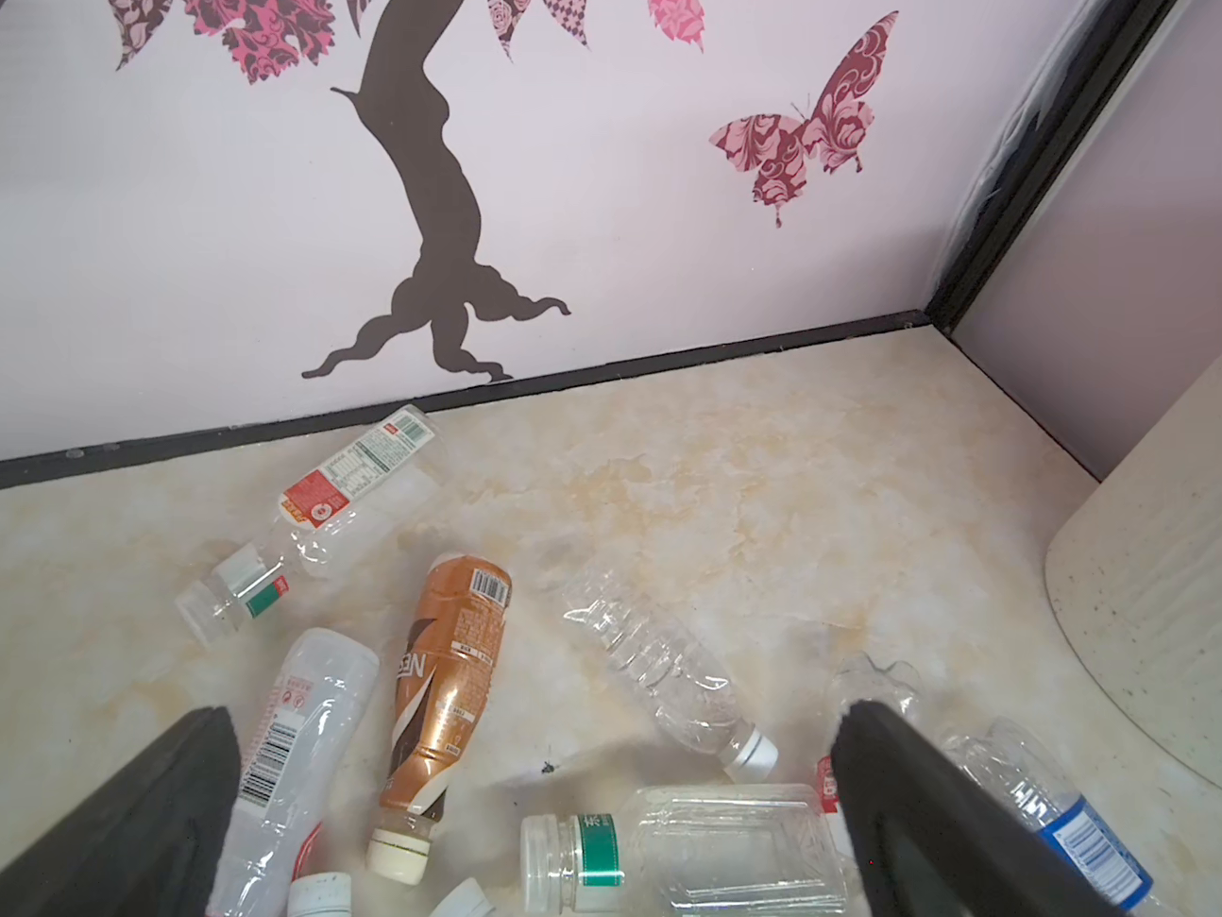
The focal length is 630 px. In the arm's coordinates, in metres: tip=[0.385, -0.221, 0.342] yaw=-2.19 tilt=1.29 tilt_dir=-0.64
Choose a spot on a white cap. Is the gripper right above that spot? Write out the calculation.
White cap: pixel (322, 892)
Going straight down, the gripper lands: below the picture
Gap right in the picture ≈ -0.078 m
Gap up in the picture ≈ 0.035 m
Picture right, in the arm's axes = (cos(yaw), sin(yaw)) = (cos(-2.19), sin(-2.19)) = (-0.580, -0.814)
Picture up, in the arm's axes = (-sin(yaw), cos(yaw)) = (0.814, -0.580)
Move = gap right · picture right + gap up · picture up = -0.078 · (-0.580, -0.814) + 0.035 · (0.814, -0.580) = (0.074, 0.043) m
New position = tip + move = (0.385, -0.221) + (0.074, 0.043) = (0.459, -0.178) m
Length of the move = √(0.074² + 0.043²) = 0.086 m
Lined up (within 0.02 m)? 0.086 ≥ 0.02, so no
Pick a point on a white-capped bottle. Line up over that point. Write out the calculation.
White-capped bottle: pixel (341, 511)
Going straight down, the gripper lands: below the picture
Gap right in the picture ≈ -0.106 m
Gap up in the picture ≈ 0.230 m
Picture right, in the arm's axes = (cos(yaw), sin(yaw)) = (cos(-2.19), sin(-2.19)) = (-0.580, -0.814)
Picture up, in the arm's axes = (-sin(yaw), cos(yaw)) = (0.814, -0.580)
Move = gap right · picture right + gap up · picture up = -0.106 · (-0.580, -0.814) + 0.230 · (0.814, -0.580) = (0.249, -0.047) m
New position = tip + move = (0.385, -0.221) + (0.249, -0.047) = (0.634, -0.268) m
Length of the move = √(0.249² + (-0.047)²) = 0.253 m
Lined up to begin with (within 0.02 m)? 0.253 ≥ 0.02, so no
